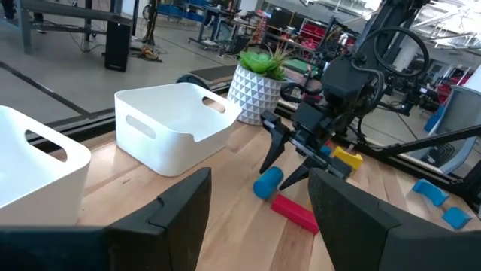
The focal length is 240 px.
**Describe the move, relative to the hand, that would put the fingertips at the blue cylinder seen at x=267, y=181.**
0.029 metres right, 0.139 metres down and 0.238 metres forward from the fingertips.

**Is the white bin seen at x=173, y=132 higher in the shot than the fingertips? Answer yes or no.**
Yes.

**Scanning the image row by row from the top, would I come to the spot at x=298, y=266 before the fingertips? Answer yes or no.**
No.

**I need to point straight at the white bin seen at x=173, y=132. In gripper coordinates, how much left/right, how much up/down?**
Aligning the claw with the white bin seen at x=173, y=132 in the gripper's frame takes 0.100 metres left and 0.045 metres down.

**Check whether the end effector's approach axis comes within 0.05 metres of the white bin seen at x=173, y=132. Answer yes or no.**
No.

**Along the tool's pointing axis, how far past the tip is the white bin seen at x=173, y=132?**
0.202 metres more.

